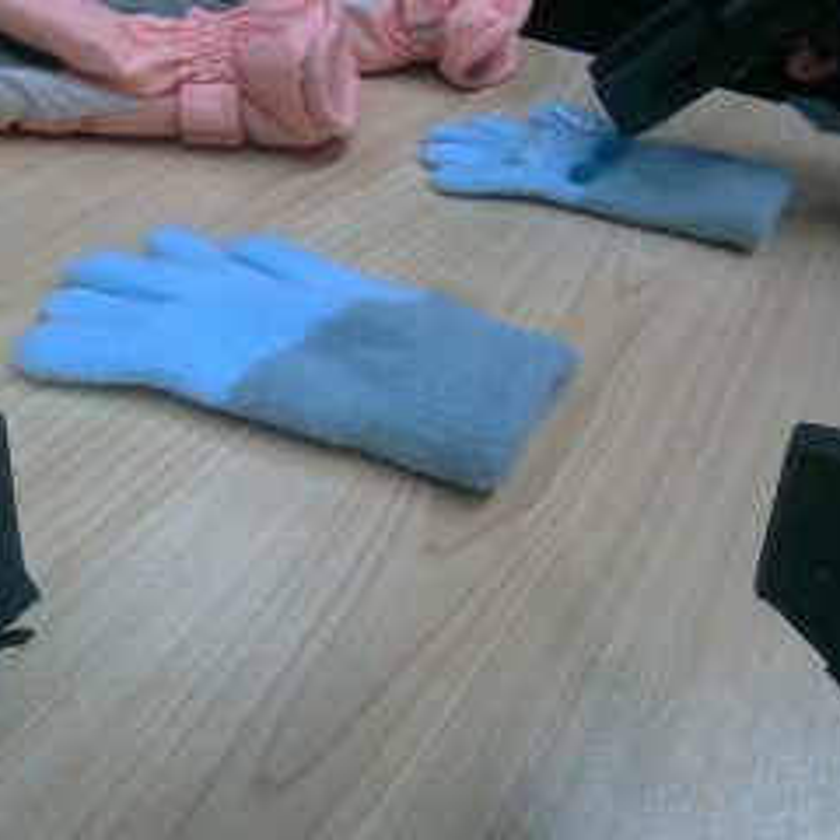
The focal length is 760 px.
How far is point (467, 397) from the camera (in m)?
0.170
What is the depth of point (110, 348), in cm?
18.8
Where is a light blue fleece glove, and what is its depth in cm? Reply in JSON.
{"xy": [698, 194], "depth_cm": 27.0}
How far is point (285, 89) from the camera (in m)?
0.270
